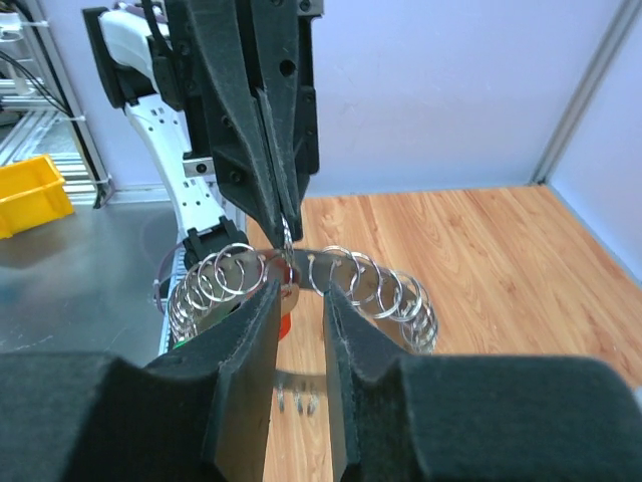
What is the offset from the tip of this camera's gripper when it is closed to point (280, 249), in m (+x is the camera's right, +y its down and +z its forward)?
(-0.009, -0.015, 0.014)

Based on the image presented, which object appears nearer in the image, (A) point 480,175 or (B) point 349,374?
(B) point 349,374

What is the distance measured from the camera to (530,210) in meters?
0.861

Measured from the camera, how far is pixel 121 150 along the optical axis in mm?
781

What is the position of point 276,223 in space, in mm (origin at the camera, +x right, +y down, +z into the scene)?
(-17, -6, 162)

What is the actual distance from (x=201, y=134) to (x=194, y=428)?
194mm

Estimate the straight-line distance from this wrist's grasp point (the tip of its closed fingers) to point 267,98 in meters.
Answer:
0.087

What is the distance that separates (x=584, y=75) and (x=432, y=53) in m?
0.346

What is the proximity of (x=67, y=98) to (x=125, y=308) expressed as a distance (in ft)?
1.273

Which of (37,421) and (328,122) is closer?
(37,421)

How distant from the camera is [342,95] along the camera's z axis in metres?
0.773

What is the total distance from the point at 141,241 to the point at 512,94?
81.2 cm

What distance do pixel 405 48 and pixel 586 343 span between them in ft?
1.957

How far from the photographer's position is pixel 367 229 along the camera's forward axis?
0.789 m

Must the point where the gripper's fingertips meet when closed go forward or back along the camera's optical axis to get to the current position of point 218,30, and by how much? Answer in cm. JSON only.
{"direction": "forward", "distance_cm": 2.4}

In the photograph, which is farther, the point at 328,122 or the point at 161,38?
the point at 328,122

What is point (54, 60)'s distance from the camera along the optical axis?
0.639 metres

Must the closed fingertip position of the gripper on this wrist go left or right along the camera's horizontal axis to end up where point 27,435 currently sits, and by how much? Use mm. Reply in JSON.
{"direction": "left", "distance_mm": 16}

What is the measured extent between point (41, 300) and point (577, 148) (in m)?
1.102

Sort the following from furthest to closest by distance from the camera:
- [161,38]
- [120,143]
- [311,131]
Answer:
[120,143], [161,38], [311,131]

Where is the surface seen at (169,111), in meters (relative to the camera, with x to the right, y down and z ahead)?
(-0.201, -0.171, 0.524)

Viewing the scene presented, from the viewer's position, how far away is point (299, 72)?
0.197m

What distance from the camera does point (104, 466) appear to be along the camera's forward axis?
0.037 meters

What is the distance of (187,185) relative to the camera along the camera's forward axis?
0.533m

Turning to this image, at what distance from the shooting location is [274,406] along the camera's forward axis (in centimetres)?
52.7

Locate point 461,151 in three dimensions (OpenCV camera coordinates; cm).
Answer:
(33.5, -20.3, 90.4)

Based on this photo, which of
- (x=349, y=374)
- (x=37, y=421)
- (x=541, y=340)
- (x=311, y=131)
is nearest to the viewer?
(x=37, y=421)
